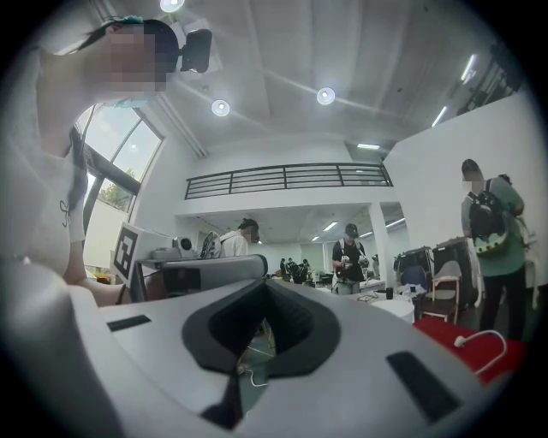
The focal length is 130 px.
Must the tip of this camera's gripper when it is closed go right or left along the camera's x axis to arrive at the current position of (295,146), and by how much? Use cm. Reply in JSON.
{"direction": "right", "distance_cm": 70.5}

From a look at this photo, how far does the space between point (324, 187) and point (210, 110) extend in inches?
147.08

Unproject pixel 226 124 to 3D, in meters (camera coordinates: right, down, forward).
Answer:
(-1.357, -2.792, 3.236)

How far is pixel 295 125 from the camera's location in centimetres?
342.3

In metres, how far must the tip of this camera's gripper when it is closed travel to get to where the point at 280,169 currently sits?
3.461

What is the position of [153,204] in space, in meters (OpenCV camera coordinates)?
(-2.665, -0.296, 2.298)

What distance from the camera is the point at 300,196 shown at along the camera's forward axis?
2989mm

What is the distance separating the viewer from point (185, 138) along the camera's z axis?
2.971 m

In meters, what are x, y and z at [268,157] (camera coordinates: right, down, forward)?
(-0.102, -1.688, 3.420)

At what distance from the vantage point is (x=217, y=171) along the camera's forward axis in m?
3.446

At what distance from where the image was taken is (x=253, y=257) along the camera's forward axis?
130mm

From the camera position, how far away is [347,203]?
2786mm

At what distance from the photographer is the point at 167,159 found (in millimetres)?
2597

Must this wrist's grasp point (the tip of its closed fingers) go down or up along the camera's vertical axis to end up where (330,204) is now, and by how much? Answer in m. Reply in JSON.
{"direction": "up", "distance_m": 0.358}

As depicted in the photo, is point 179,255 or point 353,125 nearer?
point 179,255

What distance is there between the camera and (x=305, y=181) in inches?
122.98

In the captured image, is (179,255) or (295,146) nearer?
(179,255)

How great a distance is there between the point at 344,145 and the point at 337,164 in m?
0.970

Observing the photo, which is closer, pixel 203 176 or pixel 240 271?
pixel 240 271

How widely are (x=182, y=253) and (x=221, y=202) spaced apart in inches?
125.43

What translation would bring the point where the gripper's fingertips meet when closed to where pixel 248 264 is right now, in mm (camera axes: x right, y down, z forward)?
(-16, -6, 18)

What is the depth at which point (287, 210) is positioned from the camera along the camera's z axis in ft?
10.124

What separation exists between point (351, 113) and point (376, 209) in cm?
309.6

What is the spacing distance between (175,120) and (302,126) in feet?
12.052

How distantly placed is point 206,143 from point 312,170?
3.443 m
